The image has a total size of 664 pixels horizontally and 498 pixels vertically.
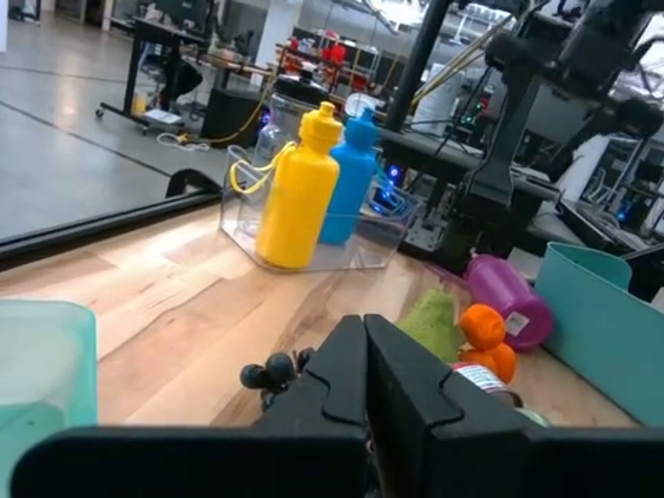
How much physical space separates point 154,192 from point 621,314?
2725 millimetres

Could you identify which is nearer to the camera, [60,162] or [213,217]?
[213,217]

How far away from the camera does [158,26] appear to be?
3.540 metres

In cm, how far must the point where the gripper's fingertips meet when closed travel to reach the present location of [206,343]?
28.2

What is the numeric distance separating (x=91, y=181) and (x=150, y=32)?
5.330 ft

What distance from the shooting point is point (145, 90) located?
4.056 meters

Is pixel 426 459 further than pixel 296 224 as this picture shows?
No

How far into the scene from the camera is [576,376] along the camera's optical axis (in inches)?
20.97

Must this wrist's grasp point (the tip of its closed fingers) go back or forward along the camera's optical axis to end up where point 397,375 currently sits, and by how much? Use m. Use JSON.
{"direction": "back", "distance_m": 0.035}

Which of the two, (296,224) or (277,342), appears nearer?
(277,342)

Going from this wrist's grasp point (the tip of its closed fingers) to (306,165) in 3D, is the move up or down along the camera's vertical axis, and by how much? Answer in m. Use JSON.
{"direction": "up", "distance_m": 0.109}

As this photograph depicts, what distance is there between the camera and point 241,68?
4000 millimetres

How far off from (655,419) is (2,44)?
5609 mm

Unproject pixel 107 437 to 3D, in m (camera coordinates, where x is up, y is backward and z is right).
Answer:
(-0.015, -0.034, -0.018)

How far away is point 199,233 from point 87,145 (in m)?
3.162

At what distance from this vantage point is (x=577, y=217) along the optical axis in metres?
1.128

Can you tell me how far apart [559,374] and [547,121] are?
2.024 ft

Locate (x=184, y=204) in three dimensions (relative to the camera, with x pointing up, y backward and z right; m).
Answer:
(0.059, -0.589, -0.195)

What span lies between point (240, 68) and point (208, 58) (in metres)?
0.300

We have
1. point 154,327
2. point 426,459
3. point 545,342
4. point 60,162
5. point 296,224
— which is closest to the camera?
point 426,459

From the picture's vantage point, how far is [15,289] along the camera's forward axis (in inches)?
13.56

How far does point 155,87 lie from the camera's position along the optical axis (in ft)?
13.381

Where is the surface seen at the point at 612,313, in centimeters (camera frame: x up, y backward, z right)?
(-7.4, -51.5, 32.1)

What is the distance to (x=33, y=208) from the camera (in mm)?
2150

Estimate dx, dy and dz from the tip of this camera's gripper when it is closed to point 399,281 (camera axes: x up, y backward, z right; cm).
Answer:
(-2.5, -51.3, 8.4)

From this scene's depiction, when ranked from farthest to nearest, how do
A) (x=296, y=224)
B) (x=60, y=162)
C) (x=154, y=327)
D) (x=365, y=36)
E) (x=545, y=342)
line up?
(x=365, y=36) > (x=60, y=162) > (x=545, y=342) > (x=296, y=224) > (x=154, y=327)

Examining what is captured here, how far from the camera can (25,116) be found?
10.846 ft
